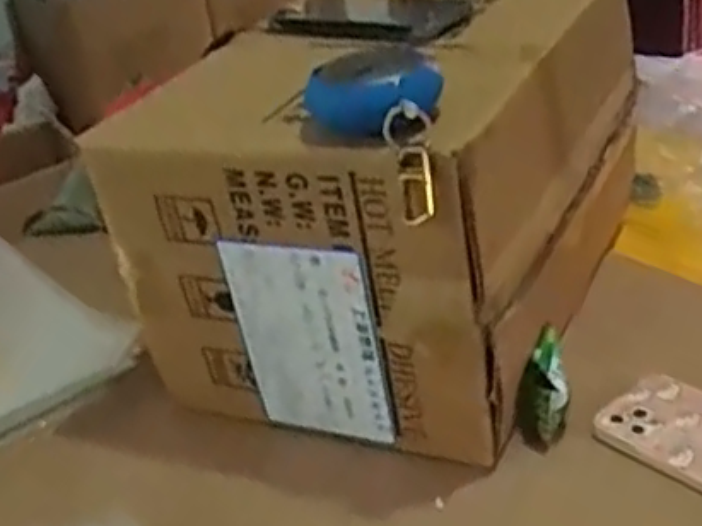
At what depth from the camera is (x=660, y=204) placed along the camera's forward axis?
2.927ft

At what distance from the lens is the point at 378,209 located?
0.58 meters

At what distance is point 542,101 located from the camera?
0.64 meters

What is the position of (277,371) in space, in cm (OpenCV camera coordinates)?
(-5.2, 7.7, 68.5)

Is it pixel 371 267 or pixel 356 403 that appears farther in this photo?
pixel 356 403

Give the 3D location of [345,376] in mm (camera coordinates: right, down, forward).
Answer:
(-3, 78, 660)

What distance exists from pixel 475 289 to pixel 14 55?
7.062ft

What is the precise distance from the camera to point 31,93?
2.31 m

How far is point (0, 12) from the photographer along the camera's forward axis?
7.725 feet

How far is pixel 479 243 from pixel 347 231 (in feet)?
0.26

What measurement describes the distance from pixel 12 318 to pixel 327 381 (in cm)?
37.2

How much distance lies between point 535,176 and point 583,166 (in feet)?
0.31

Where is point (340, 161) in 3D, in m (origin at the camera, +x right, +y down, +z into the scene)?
(-0.006, -0.060, 0.573)

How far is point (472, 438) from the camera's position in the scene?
25.18 inches

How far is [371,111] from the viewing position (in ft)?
1.77

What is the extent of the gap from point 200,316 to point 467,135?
24.9 cm

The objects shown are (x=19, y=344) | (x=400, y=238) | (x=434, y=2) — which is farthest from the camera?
(x=19, y=344)

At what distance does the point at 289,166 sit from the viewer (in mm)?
585

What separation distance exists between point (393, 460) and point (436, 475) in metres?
0.03

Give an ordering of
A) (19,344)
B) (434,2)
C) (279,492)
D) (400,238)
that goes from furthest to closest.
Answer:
(19,344) > (434,2) > (279,492) > (400,238)

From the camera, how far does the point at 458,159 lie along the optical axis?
542 mm

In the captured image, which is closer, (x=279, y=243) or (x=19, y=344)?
(x=279, y=243)

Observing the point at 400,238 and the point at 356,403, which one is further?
the point at 356,403
